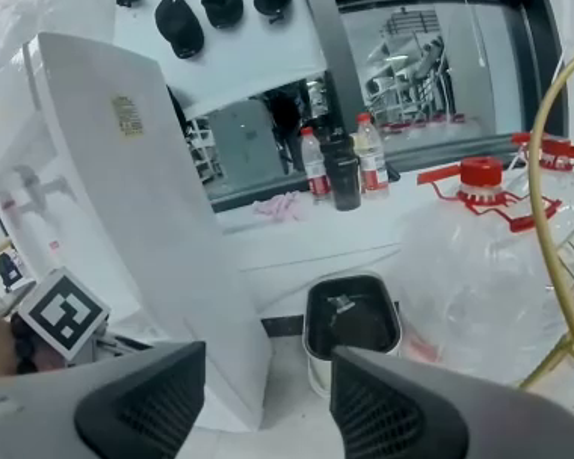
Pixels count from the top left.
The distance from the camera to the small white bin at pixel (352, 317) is 55.0 cm.
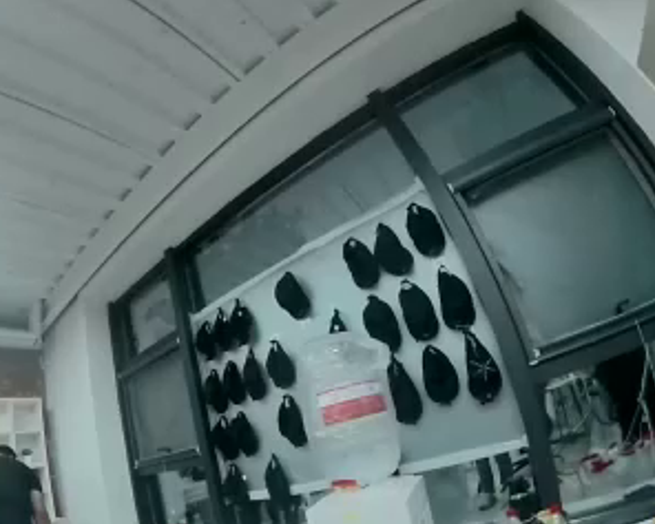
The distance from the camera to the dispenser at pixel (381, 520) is 71.0 cm.
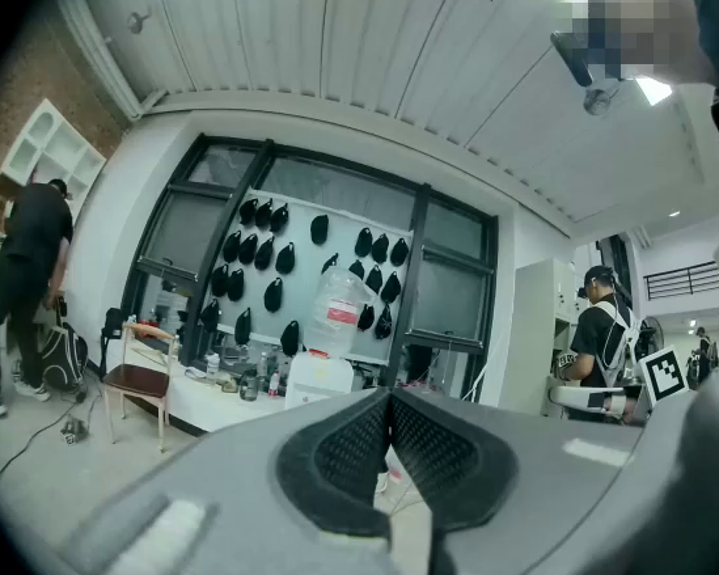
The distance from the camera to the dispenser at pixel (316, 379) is 88.7 cm.
